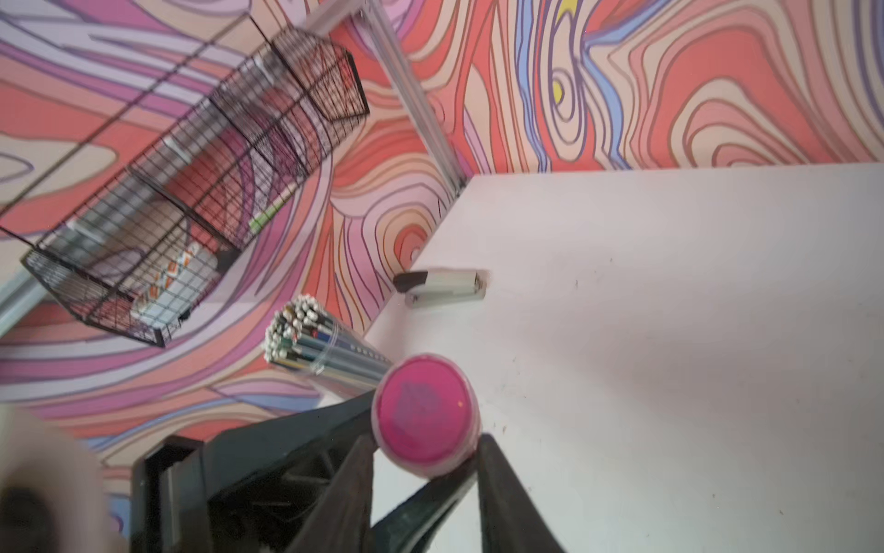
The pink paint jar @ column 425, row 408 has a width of 0.033 metres.
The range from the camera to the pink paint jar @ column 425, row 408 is 0.096 metres.
